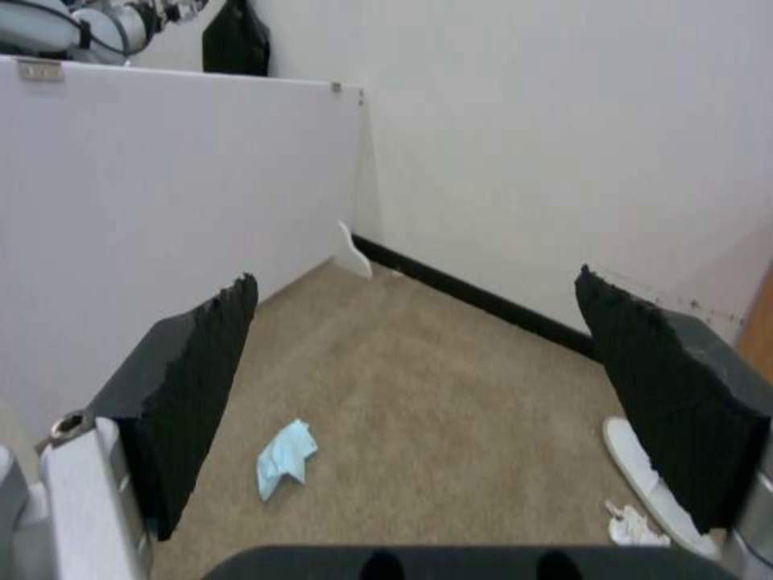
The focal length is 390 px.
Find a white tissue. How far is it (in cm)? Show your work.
Position in the image: (294, 444)
Edge pixels: (256, 471), (316, 443)
Size in the image = sqrt((316 - 256)^2 + (471 - 443)^2) = 66 px
True size ≈ 10.6 cm
Distance from the camera = focal length * true size / size in the image = 390 * 10.6 / 66 = 62.6 cm
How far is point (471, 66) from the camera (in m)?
1.06
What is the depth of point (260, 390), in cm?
77.3
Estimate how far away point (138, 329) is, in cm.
67.1
